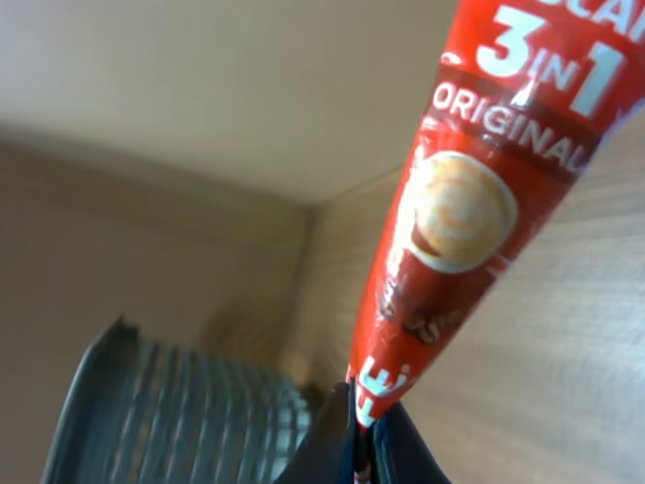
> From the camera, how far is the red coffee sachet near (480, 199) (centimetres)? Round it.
6
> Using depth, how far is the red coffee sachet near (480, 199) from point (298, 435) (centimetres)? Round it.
48
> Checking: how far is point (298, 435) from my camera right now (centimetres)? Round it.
49
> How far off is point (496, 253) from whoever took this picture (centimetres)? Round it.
6
